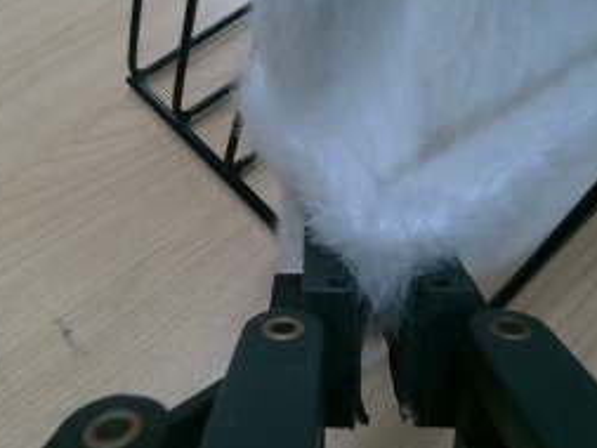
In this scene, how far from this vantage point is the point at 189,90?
20.4 cm

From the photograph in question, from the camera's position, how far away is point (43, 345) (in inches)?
6.30

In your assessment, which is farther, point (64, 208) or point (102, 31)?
point (102, 31)

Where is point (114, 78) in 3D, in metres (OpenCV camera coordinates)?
(-0.075, -0.059, 0.209)

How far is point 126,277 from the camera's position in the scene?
169 mm

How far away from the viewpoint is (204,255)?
0.171 metres

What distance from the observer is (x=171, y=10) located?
0.227 metres

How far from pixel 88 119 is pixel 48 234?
0.050 metres

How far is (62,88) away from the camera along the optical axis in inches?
8.21

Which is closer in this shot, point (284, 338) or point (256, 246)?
point (284, 338)

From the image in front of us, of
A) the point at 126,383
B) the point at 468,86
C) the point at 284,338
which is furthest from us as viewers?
the point at 126,383

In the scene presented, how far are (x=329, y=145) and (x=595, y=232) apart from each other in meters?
0.113

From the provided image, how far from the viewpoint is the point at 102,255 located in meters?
0.173

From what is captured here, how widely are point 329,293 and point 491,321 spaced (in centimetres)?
2.4

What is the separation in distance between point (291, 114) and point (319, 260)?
3.4cm

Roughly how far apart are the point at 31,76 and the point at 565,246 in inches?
8.42

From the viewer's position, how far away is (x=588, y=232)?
0.167 m

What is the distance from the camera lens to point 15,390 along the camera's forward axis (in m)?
0.154

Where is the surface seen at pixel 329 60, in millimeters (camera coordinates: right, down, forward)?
(6, -33, 104)

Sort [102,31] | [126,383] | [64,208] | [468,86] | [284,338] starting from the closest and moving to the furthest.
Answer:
[284,338], [468,86], [126,383], [64,208], [102,31]

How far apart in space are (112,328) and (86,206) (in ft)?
0.155

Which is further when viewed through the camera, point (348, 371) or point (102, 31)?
point (102, 31)

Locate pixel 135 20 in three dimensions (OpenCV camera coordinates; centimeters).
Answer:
(-6.0, -7.5, 18.8)
